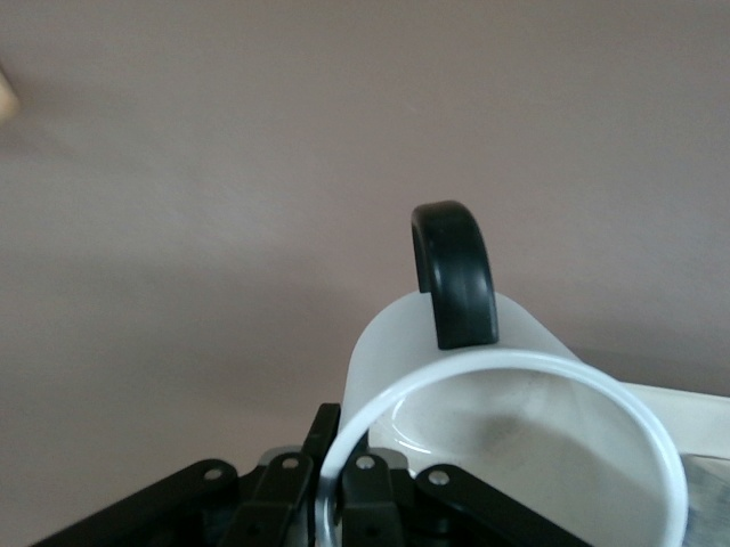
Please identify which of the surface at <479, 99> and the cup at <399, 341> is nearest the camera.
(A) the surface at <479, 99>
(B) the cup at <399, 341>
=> B
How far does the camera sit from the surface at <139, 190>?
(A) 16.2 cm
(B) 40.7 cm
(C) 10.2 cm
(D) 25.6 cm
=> B
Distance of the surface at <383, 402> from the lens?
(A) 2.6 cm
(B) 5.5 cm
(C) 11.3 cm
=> C
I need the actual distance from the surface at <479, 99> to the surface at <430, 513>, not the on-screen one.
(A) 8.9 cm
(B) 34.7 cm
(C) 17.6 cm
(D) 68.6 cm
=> B
